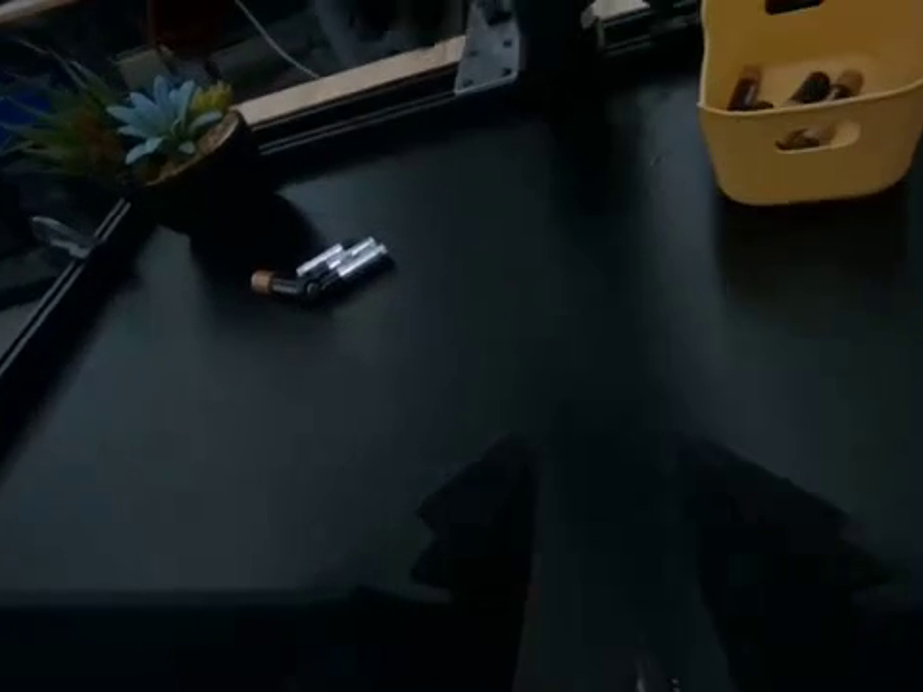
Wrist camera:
**Question:** How far am I from the batteries located at x=322, y=270, measured at the fingertips, in centimetres?
**Answer:** The fingertips are 30.0 cm from the batteries located at x=322, y=270.

